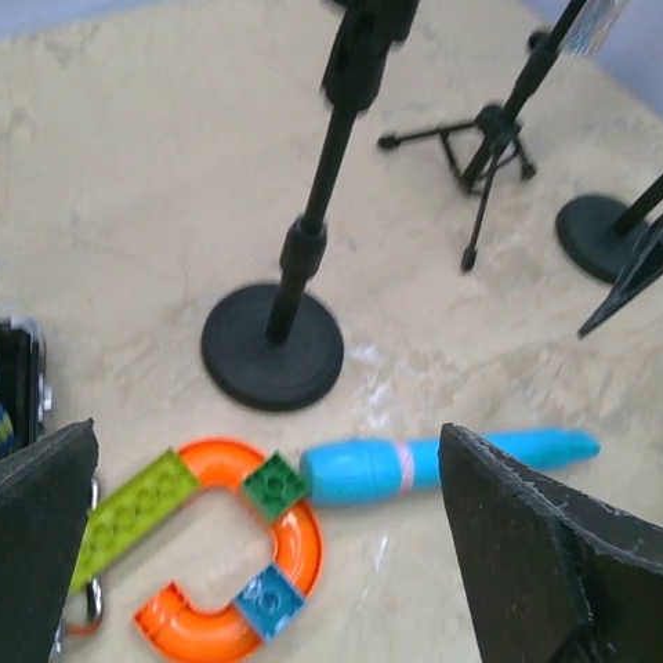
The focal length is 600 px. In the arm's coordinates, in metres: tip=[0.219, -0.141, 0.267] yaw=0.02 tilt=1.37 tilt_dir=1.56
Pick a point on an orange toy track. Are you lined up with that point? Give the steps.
Orange toy track: pixel (198, 636)
Spot straight below the gripper: (211, 581)
Error right in the image ≈ -0.006 m
Error up in the image ≈ -0.033 m
Image right, in the arm's axes = (cos(yaw), sin(yaw)) = (cos(0.02), sin(0.02)) = (1.000, 0.020)
Image up, in the arm's axes = (-sin(yaw), cos(yaw)) = (-0.020, 1.000)
Move = error right × image right + error up × image up = -0.006 × (1.000, 0.020) + (-0.033) × (-0.020, 1.000) = (-0.005, -0.033) m
Goal = tip + move = (0.219, -0.141) + (-0.005, -0.033) = (0.214, -0.174) m
Distance to move = √((-0.005)² + (-0.033)²) = 0.033 m
Lined up (within 0.02 m)? 0.033 ≥ 0.02, so no
